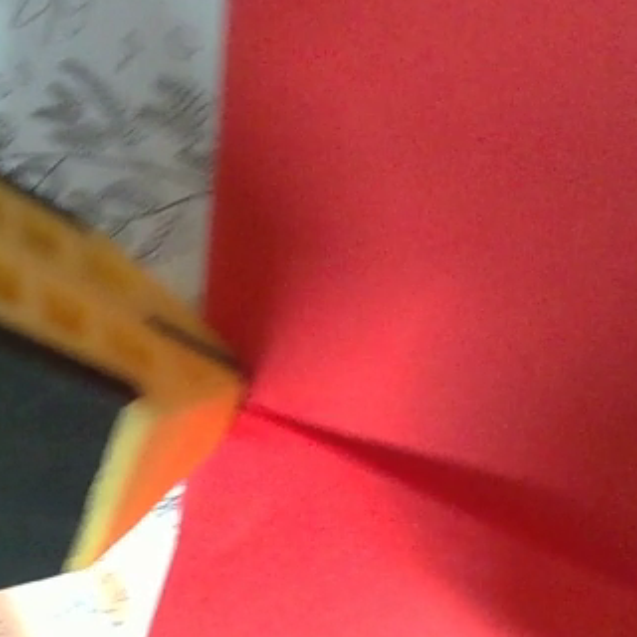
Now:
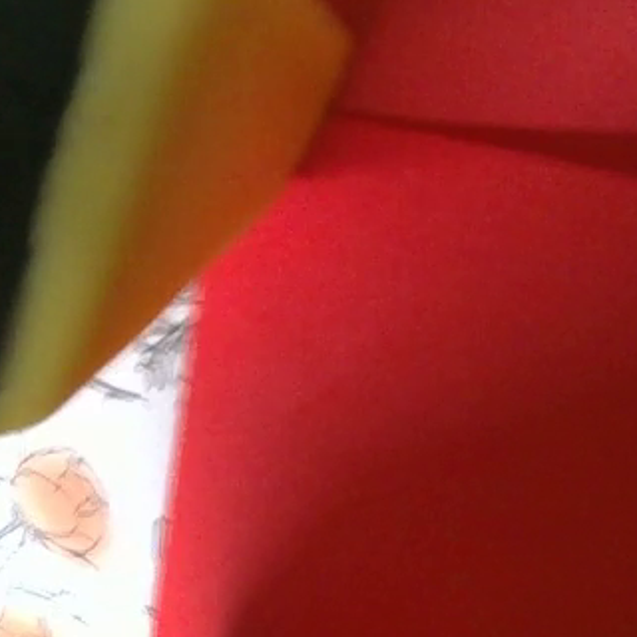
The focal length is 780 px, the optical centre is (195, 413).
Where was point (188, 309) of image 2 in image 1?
[176, 490]
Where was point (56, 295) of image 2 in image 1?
[87, 515]
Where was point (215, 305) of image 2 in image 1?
[189, 491]
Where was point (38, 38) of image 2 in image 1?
[80, 449]
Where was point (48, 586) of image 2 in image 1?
out of view
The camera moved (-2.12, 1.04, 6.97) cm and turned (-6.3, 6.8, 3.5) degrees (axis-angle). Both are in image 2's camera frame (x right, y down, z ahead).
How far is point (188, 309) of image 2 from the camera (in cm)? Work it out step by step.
In image 1: (176, 490)
Lens distortion: small
Corrected for the turn = (176, 490) rotated by (6.3, -6.8, -3.5) degrees = (85, 408)
Disparity in x = 85 − 188 = -103 px
Pixels from centre = 85 − 195 = -110 px
Depth = (focal length × move right − pixels from centre × move ahead) ÷ disparity = (780 × (-2.12) − (-110) × 6.97) ÷ (-103) = (-1653.6 − (-766.7)) ÷ (-103) = -886.9 ÷ (-103) = 8.6 cm
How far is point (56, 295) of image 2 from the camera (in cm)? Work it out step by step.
In image 1: (87, 515)
Lens distortion: small
Corrected for the turn = (87, 515) rotated by (6.3, -6.8, -3.5) degrees = (-4, 439)
Disparity in y = 439 − 295 = 144 px
Pixels from centre = 439 − 413 = 26 px
Depth = (focal length × move down − pixels from centre × move ahead) ÷ disparity = (780 × 1.04 − 26 × 6.97) ÷ 144 = (811.2 − 181.22) ÷ 144 = 629.98 ÷ 144 = 4.4 cm
